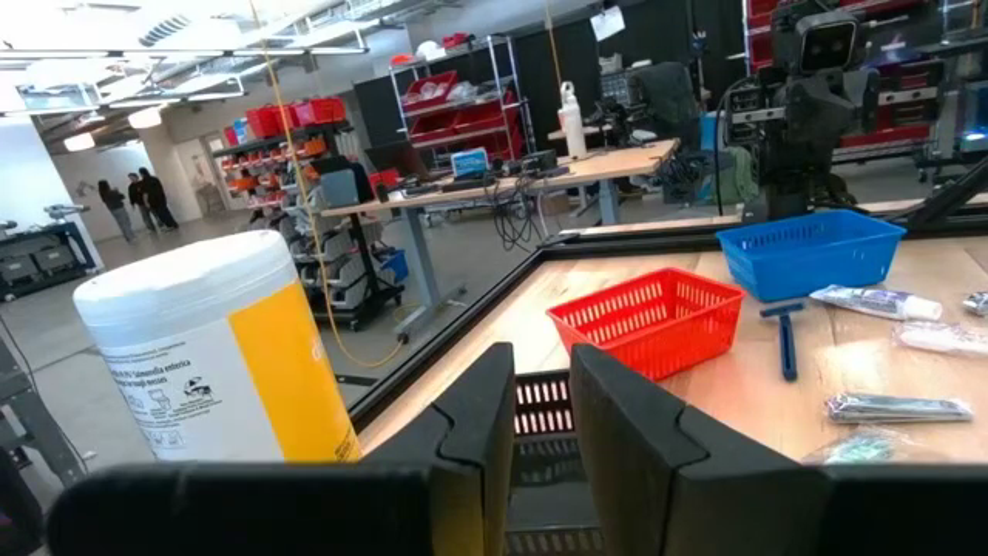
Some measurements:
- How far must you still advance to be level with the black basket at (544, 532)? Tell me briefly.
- It's 10.7 centimetres.
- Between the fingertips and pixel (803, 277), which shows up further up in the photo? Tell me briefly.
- Pixel (803, 277) is further up in the photo.
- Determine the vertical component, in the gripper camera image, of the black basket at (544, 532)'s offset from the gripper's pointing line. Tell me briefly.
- That's 15.9 centimetres down, gripper frame.
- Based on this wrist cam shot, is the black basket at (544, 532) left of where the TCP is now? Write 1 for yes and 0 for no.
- 0
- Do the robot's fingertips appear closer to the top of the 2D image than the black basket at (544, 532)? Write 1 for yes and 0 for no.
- 1.
